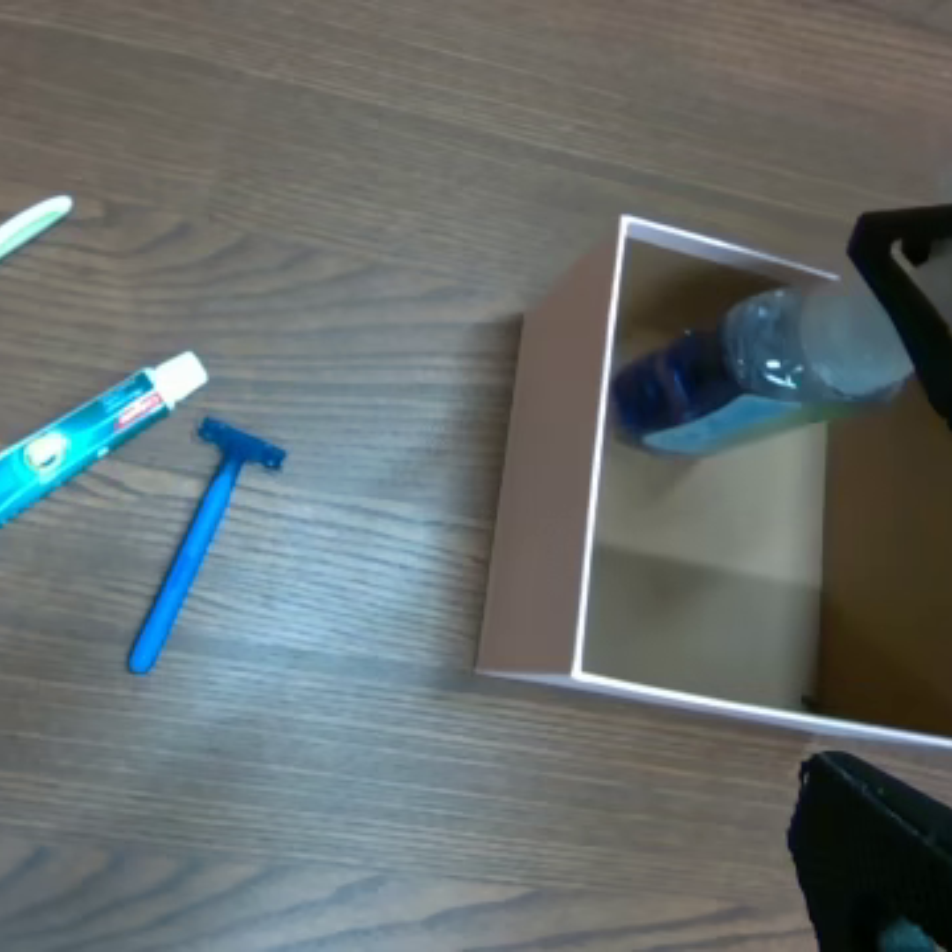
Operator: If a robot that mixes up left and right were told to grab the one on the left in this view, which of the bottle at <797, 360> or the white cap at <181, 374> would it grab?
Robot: the bottle
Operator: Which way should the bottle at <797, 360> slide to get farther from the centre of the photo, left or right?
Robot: right
